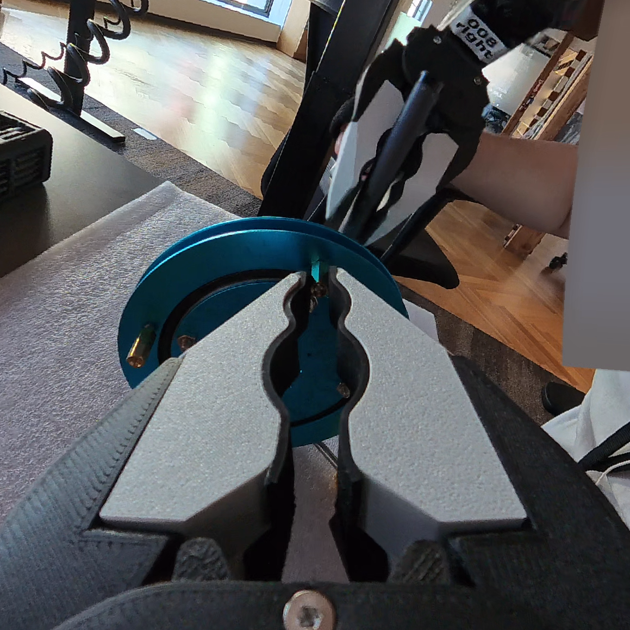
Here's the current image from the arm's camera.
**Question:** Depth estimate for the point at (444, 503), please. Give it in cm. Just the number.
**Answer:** 7

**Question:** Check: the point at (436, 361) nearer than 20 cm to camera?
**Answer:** Yes

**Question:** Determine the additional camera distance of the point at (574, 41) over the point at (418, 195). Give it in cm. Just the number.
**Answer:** 375

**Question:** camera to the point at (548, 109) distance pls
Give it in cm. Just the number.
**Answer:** 409

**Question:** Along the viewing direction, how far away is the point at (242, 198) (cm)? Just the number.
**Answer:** 214

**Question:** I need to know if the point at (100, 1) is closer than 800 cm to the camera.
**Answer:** Yes

